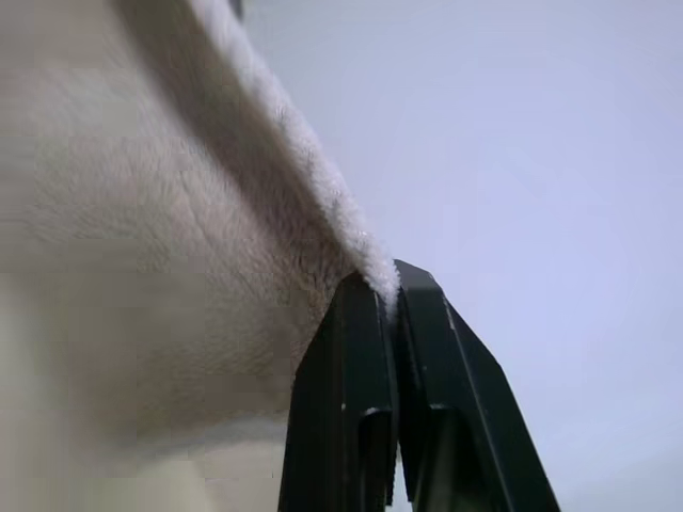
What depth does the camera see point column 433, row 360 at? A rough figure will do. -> About 3 inches.
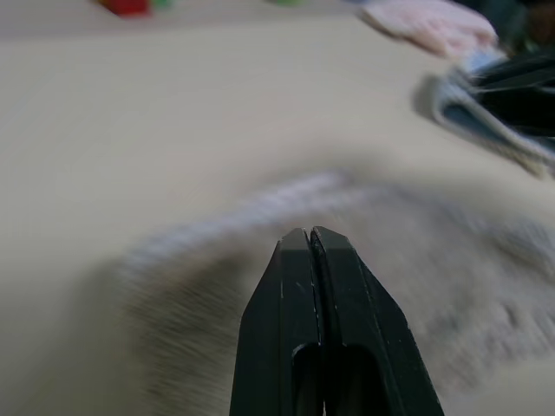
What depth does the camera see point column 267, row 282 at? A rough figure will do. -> About 3 inches.
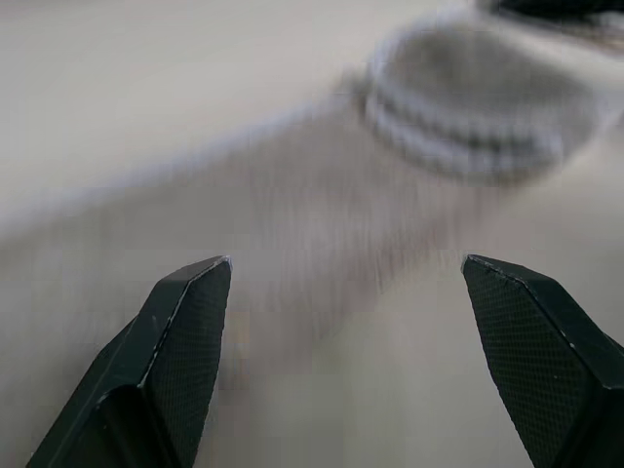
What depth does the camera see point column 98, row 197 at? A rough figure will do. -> About 7 inches.
